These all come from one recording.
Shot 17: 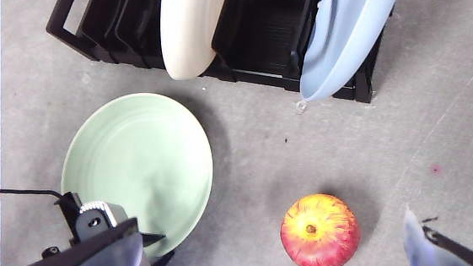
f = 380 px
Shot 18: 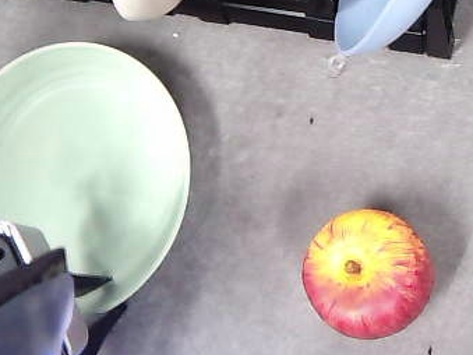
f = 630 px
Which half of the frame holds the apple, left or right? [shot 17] right
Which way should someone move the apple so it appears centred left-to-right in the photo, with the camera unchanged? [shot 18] left
